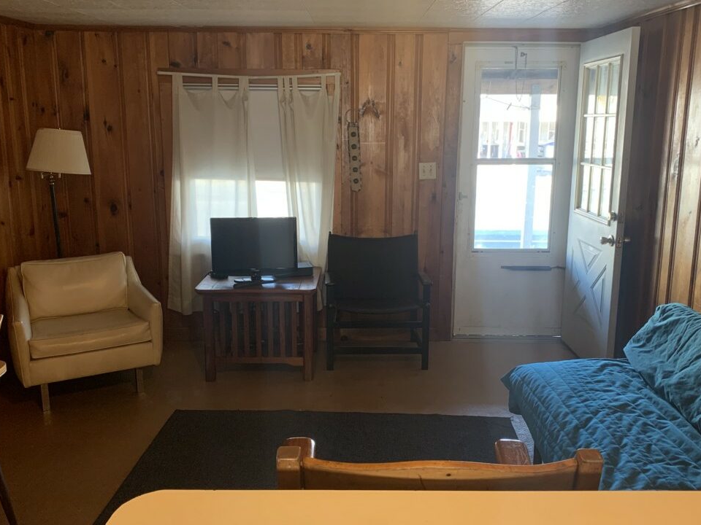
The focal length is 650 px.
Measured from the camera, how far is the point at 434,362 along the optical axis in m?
4.28

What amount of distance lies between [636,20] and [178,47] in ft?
9.31

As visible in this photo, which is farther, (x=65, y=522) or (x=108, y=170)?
(x=108, y=170)

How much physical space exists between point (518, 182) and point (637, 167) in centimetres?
93

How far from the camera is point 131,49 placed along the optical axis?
169 inches

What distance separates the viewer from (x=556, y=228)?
4535mm

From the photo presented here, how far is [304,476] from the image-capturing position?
113cm

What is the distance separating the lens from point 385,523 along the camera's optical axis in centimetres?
96

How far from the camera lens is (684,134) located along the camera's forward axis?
3.23 meters

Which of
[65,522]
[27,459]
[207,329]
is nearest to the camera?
[65,522]

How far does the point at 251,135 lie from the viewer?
4.37m

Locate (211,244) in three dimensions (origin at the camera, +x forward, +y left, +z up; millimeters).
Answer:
(4174, 891, 114)

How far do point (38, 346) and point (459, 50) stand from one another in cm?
312

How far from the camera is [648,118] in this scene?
11.9ft

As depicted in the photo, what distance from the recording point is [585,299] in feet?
13.4

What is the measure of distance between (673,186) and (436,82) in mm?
1686

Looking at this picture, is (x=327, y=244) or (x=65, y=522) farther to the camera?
(x=327, y=244)

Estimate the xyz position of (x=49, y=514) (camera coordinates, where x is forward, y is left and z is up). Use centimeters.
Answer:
(262, 121, -101)

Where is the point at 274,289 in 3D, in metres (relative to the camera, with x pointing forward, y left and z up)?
(3.87, 0.45, -0.16)

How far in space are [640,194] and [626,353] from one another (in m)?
1.11

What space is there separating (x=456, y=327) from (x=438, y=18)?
2134 millimetres

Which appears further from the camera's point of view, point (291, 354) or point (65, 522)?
point (291, 354)

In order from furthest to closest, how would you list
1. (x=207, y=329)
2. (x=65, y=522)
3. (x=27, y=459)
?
(x=207, y=329) → (x=27, y=459) → (x=65, y=522)
